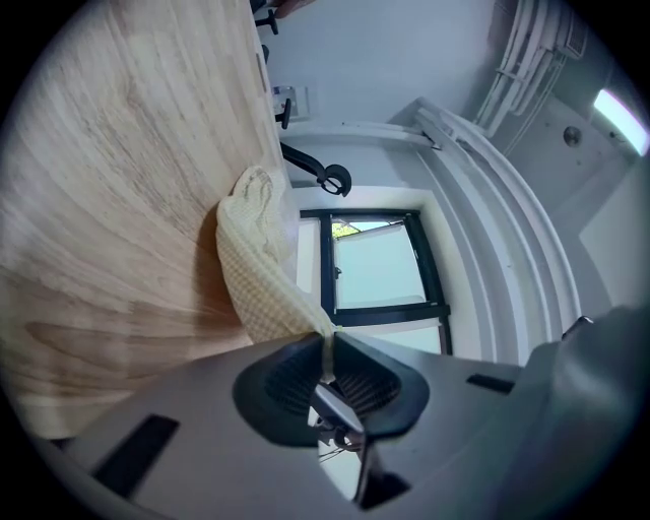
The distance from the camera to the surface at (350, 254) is 1.44 m.
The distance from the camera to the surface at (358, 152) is 1.32 m.
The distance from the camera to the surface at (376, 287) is 1.26 m.
